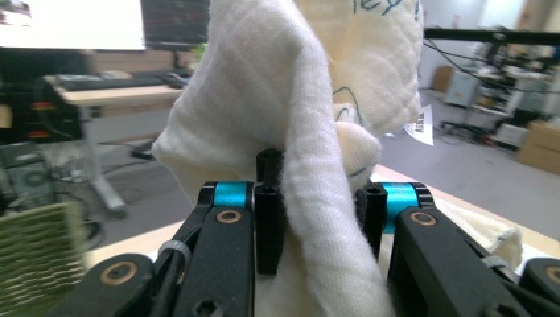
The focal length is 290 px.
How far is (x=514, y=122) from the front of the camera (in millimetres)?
2993

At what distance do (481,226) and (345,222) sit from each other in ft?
1.96

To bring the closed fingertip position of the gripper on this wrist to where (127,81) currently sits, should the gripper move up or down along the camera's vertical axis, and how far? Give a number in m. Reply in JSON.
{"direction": "up", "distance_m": 0.409}

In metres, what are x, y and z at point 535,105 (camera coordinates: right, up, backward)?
(2.659, 0.559, -2.965)

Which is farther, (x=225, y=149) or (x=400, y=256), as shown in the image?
(x=225, y=149)

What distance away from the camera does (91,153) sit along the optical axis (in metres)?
1.66

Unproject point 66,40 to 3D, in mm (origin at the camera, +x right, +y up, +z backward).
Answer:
(-1342, 743, -1785)

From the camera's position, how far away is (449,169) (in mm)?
2357

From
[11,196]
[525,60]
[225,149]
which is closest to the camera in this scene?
[225,149]

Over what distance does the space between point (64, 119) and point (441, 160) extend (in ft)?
10.04

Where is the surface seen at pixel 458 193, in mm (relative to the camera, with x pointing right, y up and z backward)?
(1252, -245, -1999)

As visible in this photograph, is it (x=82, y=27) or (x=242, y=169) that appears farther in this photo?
(x=82, y=27)

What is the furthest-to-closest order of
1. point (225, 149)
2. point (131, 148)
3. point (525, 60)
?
point (525, 60) → point (131, 148) → point (225, 149)

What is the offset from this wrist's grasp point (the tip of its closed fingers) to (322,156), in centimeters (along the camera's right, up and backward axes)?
(0.2, 0.8, 3.7)

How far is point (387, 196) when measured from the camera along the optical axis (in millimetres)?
84

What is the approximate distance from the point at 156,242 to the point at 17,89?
2.38m

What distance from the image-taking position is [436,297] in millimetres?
53

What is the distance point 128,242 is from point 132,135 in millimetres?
1550

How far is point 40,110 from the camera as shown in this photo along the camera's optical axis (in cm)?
206.0

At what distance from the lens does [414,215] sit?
0.07 meters

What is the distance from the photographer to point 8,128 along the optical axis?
190.5cm

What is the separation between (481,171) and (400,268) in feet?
9.32

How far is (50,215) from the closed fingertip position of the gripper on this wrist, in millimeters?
313

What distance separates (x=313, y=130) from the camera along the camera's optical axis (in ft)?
0.26

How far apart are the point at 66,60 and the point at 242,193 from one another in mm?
2400

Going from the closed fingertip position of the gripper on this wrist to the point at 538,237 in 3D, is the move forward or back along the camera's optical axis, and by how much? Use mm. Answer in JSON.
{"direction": "forward", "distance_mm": 427}

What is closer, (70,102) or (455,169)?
(70,102)
